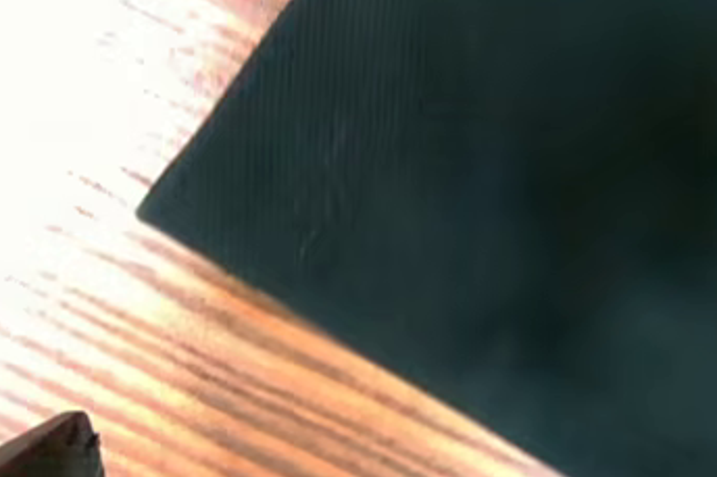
Align with the cloth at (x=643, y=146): left or right?
Right

Work out whether, in its camera frame, the gripper shifts up or down to point straight at the cloth.
Up

depth of the cloth
4.0 inches

